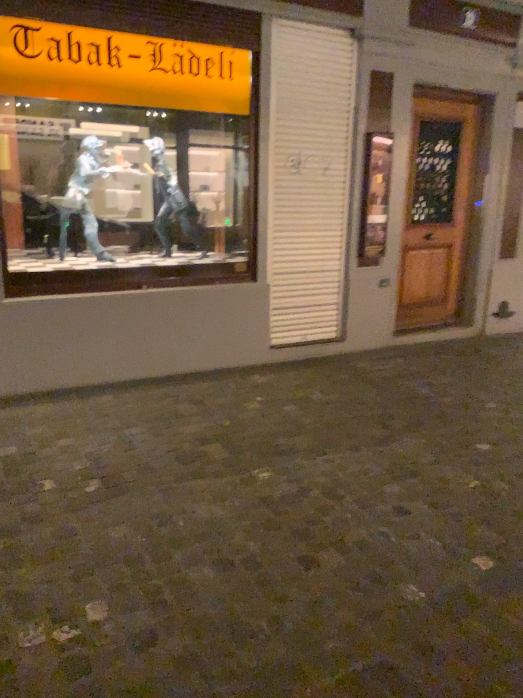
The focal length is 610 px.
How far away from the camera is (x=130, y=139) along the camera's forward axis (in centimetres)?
445

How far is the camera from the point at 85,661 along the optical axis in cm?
192

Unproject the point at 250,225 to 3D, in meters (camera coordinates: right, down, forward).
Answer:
(-0.08, -0.97, 4.74)

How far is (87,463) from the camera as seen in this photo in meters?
3.16

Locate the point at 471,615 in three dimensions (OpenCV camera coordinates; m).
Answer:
(0.74, 0.94, 2.17)

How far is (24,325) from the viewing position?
3976 millimetres

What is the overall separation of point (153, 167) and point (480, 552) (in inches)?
136

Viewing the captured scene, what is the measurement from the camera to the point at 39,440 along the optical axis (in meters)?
3.38

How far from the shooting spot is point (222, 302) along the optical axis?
4.69 metres

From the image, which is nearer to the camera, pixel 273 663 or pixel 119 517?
pixel 273 663

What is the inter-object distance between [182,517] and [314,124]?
3389 mm

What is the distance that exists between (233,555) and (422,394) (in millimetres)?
2387

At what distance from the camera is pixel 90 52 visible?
153 inches

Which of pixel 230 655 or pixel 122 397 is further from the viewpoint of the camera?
pixel 122 397

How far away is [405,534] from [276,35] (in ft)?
11.9

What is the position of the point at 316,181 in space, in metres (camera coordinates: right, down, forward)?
(0.45, -1.37, 4.97)

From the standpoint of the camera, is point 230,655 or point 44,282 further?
point 44,282

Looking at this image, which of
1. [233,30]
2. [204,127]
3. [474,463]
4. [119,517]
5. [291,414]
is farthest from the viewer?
[204,127]

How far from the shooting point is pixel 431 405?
166 inches

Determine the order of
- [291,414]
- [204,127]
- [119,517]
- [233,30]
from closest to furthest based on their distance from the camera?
[119,517] < [291,414] < [233,30] < [204,127]

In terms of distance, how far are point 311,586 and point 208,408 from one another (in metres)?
1.81

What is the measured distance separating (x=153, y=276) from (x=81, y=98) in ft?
4.18

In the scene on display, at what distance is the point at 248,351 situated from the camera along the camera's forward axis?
4.87 m
